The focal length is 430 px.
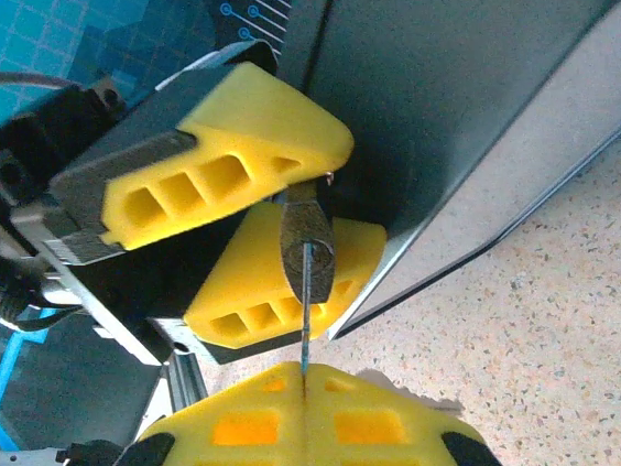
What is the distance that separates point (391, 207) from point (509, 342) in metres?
0.15

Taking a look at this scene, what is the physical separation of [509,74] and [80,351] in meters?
0.78

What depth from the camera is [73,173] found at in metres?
0.10

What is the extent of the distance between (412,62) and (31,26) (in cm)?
66.4

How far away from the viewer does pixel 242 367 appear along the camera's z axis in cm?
48.7

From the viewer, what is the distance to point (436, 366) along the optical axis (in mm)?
260

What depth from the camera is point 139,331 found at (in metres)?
0.14

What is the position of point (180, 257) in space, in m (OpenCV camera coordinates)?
(-0.045, 0.008, 0.147)

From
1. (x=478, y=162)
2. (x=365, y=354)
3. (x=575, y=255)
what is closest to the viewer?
(x=478, y=162)

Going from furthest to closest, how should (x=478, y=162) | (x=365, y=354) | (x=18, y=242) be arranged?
(x=365, y=354) → (x=18, y=242) → (x=478, y=162)

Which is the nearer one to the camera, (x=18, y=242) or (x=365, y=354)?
(x=18, y=242)

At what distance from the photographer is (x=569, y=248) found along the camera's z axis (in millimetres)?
215

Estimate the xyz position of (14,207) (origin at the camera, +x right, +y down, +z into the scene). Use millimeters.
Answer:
(-80, -7, 114)

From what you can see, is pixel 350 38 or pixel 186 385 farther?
pixel 186 385

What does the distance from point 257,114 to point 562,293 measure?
18.4 cm

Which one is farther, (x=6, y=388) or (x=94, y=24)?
(x=6, y=388)

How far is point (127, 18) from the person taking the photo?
60.8 cm

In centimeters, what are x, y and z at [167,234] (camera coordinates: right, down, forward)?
(-3.6, 0.0, 10.9)

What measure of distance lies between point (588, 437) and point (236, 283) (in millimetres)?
165

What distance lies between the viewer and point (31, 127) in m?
0.12

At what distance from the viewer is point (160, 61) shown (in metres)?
0.64

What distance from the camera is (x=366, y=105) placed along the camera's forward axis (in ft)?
0.36

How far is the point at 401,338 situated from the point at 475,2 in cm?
23.8
